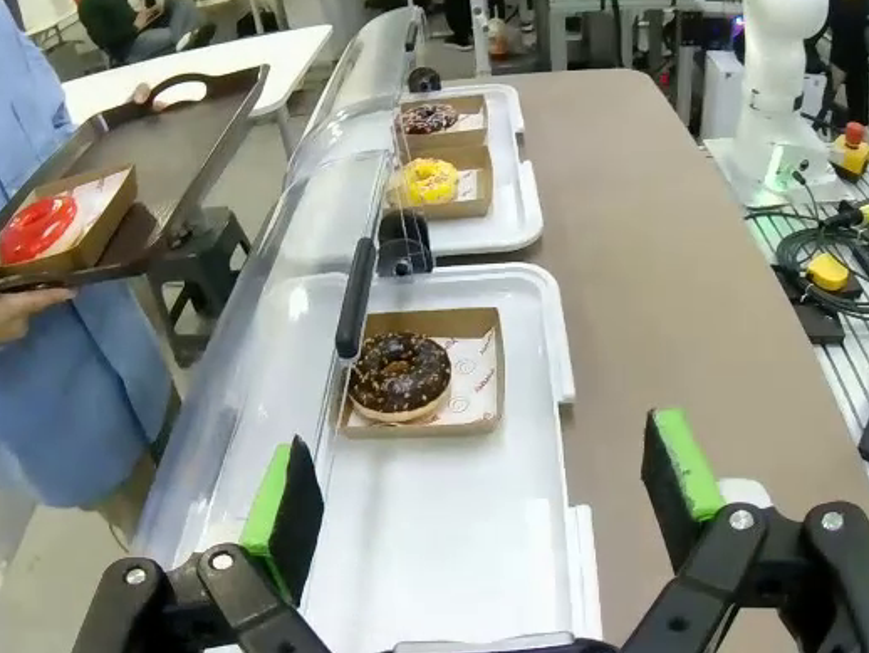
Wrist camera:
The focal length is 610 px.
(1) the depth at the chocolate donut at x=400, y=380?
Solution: 507 mm or so.
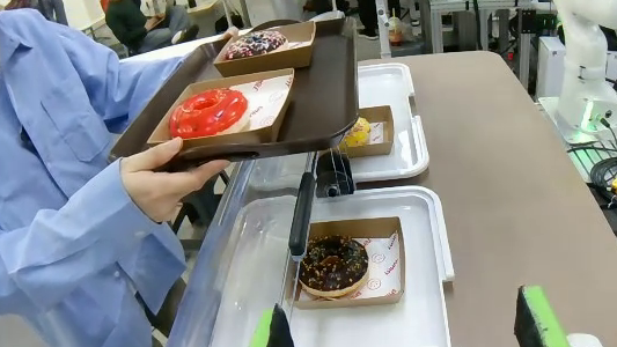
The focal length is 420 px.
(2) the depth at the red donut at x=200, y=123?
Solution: 419 mm or so.
